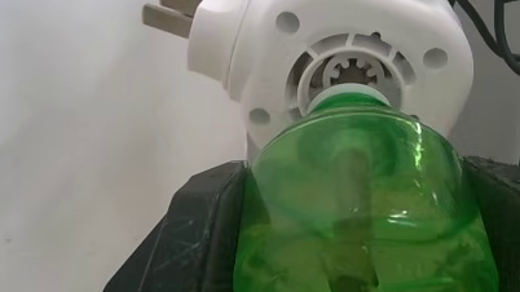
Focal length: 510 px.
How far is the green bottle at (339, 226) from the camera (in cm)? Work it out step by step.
Actual span ≈ 4.0 cm
Endpoints: (242, 218), (486, 239)
Apparent span = √((486 - 242)² + (239 - 218)²) = 245 px
Depth = focal length · actual span / apparent span = 510 · 4.0 / 245 = 8.3 cm
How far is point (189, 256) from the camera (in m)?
0.065
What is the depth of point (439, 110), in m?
0.136
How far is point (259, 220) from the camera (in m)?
0.085
